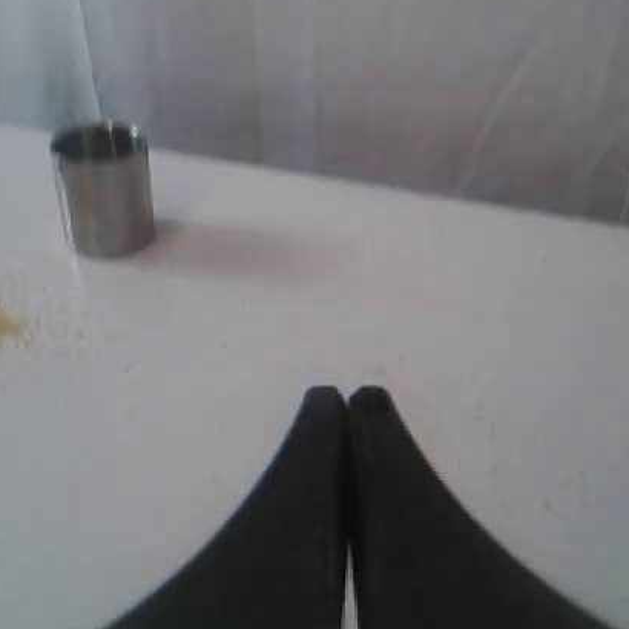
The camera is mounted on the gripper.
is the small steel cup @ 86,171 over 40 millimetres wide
yes
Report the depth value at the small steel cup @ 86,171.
It's 561 millimetres away.
